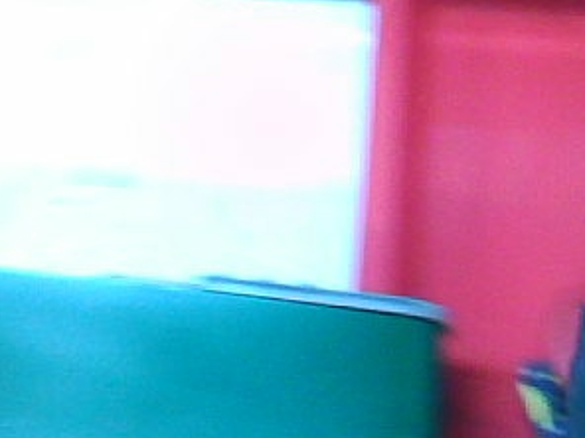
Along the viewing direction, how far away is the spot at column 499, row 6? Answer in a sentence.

The camera is separated from the spot at column 499, row 6 by 422 millimeters.

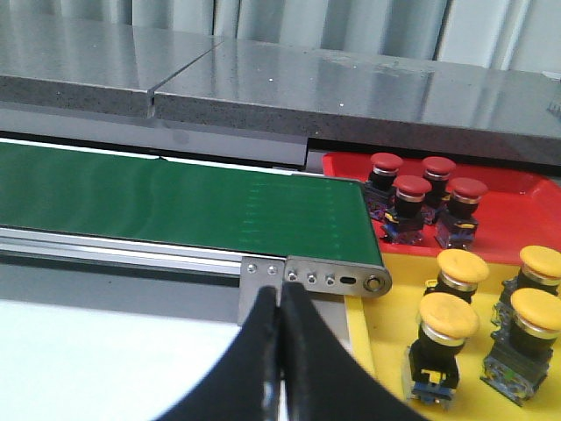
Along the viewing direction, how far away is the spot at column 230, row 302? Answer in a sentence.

The camera is separated from the spot at column 230, row 302 by 377 millimeters.

